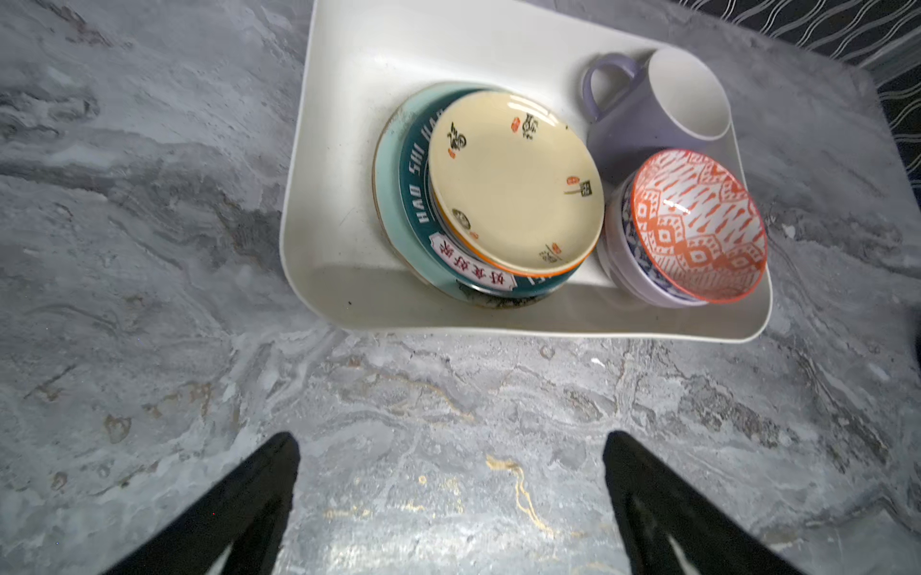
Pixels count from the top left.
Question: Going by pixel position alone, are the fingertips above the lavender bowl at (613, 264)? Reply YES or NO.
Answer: NO

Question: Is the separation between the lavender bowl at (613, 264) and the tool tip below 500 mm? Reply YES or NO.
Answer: YES

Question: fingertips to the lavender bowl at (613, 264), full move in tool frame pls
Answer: 142 mm right, then 34 mm down, then 191 mm forward

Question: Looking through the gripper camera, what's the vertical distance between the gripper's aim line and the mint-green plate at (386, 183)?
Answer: 32 mm up

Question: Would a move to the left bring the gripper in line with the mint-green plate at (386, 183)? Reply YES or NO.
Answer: YES

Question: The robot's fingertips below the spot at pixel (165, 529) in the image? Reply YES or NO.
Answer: NO

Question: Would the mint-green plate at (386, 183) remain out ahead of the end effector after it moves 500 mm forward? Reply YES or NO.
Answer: NO

